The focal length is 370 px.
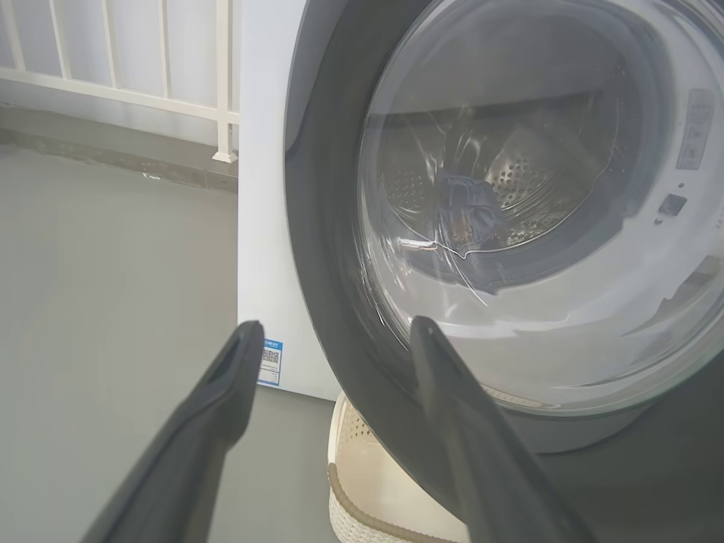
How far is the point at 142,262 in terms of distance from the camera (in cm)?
84.9

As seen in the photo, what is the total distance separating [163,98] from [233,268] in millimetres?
626

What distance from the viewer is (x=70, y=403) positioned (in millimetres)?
539

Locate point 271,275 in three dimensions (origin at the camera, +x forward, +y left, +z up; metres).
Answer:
(0.487, 0.120, -0.006)

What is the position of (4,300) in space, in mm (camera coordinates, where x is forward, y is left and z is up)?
(674, 701, -58)

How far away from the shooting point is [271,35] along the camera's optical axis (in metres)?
0.33

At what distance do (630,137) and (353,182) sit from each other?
0.29m

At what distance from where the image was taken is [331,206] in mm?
388

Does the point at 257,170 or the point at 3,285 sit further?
the point at 3,285

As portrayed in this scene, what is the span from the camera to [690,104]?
34.8 centimetres

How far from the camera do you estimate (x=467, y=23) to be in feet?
1.07

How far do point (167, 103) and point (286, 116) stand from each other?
95.9 cm

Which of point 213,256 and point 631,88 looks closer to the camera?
point 631,88

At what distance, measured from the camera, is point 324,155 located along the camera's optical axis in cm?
36.2

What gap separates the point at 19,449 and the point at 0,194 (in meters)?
0.90

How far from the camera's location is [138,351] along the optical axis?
644 millimetres

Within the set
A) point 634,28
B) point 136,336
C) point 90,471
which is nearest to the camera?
point 634,28
